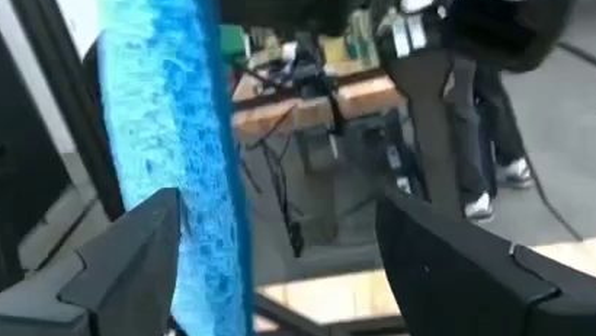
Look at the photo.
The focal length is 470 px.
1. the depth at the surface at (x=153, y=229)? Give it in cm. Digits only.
8.1
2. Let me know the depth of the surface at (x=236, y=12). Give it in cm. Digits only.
14.0
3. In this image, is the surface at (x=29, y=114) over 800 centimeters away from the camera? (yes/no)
no
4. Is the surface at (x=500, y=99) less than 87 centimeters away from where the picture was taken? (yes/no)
no
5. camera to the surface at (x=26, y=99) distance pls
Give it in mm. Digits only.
3259
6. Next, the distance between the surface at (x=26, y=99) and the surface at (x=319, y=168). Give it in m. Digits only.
2.233
